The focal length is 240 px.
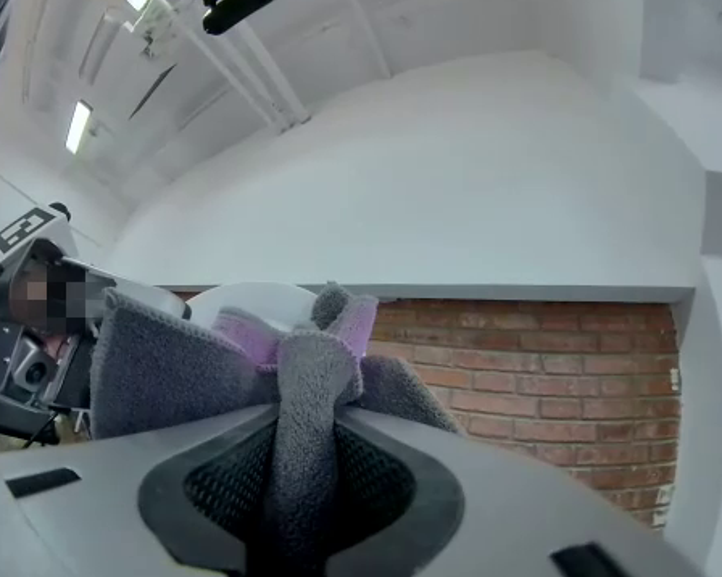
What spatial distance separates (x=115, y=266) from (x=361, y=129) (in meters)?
3.45

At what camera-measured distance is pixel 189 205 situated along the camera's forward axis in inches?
70.14

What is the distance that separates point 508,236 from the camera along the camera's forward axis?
0.67 meters

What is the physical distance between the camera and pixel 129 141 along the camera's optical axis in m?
1.87

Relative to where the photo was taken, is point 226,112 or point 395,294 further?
point 226,112

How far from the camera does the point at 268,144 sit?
1.65 m

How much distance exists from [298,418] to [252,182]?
1.69 m

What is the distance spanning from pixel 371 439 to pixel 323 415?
2.3cm

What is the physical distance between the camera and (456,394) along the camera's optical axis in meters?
0.65

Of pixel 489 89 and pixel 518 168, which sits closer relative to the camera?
pixel 518 168

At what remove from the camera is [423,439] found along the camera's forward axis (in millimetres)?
73

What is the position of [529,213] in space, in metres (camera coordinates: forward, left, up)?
(0.671, -0.513, 0.219)

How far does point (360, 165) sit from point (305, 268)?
22.41 inches

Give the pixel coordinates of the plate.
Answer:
(250, 308)

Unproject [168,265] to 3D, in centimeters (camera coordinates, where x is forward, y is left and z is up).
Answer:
(141.7, 139.6, 17.6)

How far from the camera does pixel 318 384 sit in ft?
0.30

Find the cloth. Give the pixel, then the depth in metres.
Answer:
[298, 434], 0.081 metres

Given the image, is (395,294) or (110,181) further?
(110,181)

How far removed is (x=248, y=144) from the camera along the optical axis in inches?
72.90
